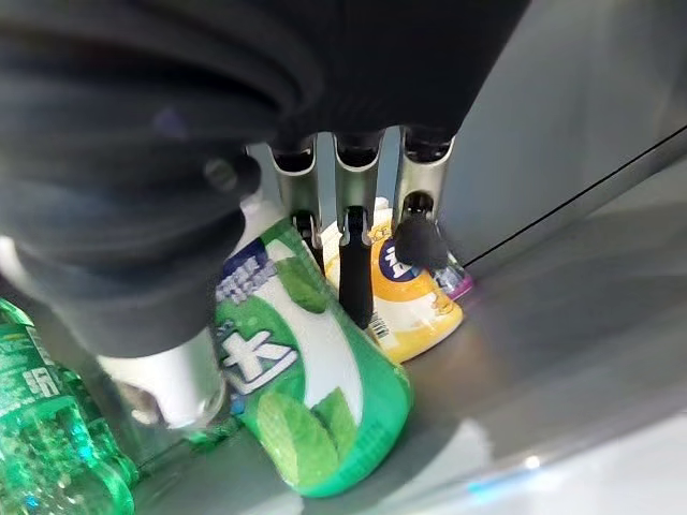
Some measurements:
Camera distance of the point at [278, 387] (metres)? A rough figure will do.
0.12 m
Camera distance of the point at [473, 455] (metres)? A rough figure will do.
0.09 m
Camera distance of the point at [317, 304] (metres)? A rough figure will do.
0.12 m
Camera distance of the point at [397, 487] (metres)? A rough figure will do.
0.10 m
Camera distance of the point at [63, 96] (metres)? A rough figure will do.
0.04 m
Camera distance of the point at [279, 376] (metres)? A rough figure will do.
0.12 m
